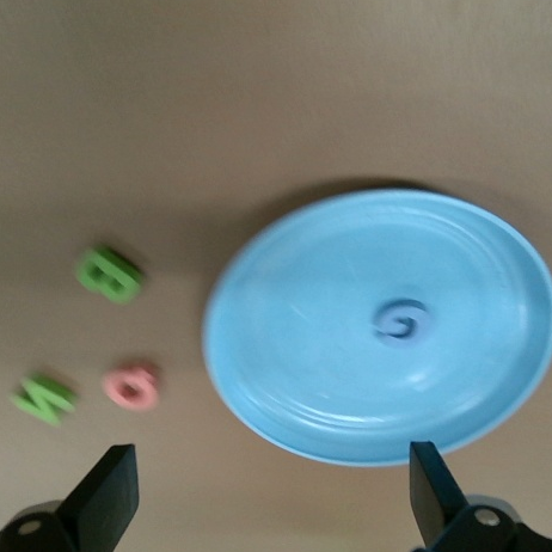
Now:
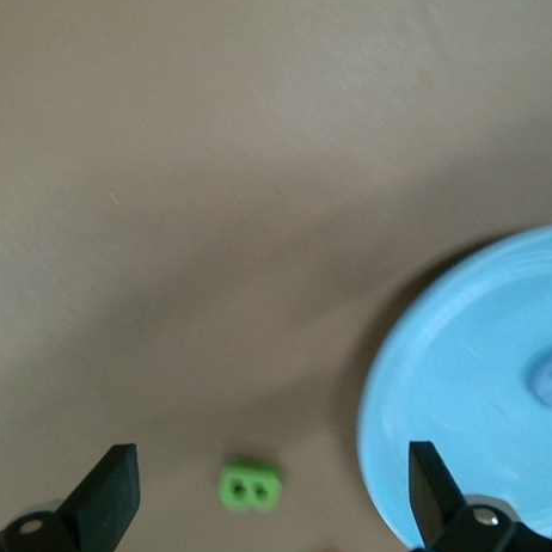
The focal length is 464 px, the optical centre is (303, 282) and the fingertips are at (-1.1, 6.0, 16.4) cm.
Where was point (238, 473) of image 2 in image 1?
[101, 261]
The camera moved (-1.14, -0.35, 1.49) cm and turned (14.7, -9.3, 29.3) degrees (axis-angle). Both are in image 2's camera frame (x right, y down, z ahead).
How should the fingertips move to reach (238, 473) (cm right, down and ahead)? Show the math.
Match in image 1: (101, 261)
Lens distortion: small
With the camera's turn undone = (101, 261) rotated by (-14.7, 9.3, -29.3) degrees = (221, 458)
Disparity in x = 221 − 238 = -17 px
Pixels from centre = 221 − 303 = -82 px
Depth = (focal length × move right − pixels from centre × move ahead) ÷ disparity = (464 × (-1.14) − (-82) × 1.49) ÷ (-17) = (-528.96 − (-122.18)) ÷ (-17) = -406.78 ÷ (-17) = 23.9 cm
Right of the camera = (x − centre x) × depth ÷ focal length = (238 − 303) × 23.9 ÷ 464 = -3.3 cm
Down from the camera = (y − centre y) × depth ÷ focal length = (473 − 282) × 23.9 ÷ 464 = 9.8 cm
From the fingertips = (right, down, depth) − fingertips = (-3.3, 9.8, 23.9) − (-1.1, 6.0, 16.4) = (-2.2, 3.8, 7.5) cm
Between the fingers? no
